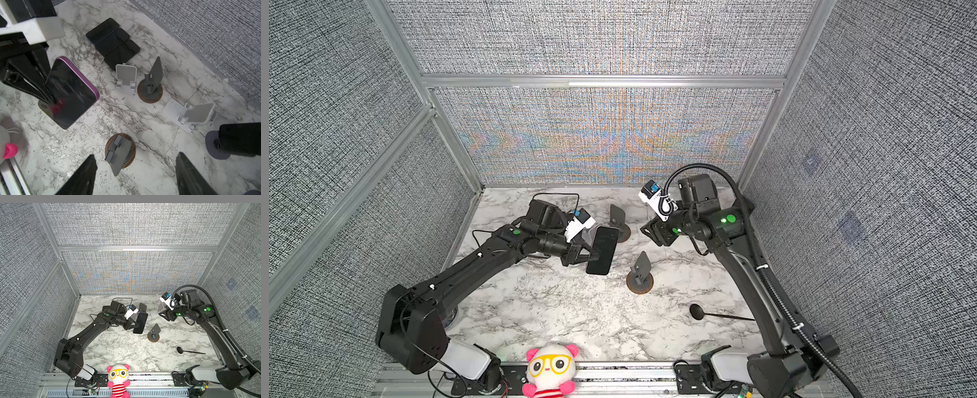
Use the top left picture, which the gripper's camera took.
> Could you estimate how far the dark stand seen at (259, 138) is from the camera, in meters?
It's 0.270 meters away.
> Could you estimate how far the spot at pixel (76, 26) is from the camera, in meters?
It's 0.531 meters away.
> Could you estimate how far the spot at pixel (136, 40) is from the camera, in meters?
It's 0.516 meters away.
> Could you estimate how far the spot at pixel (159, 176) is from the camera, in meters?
It's 0.357 meters away.
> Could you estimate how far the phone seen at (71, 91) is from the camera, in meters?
It's 0.169 meters away.
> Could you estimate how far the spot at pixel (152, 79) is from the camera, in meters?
It's 0.371 meters away.
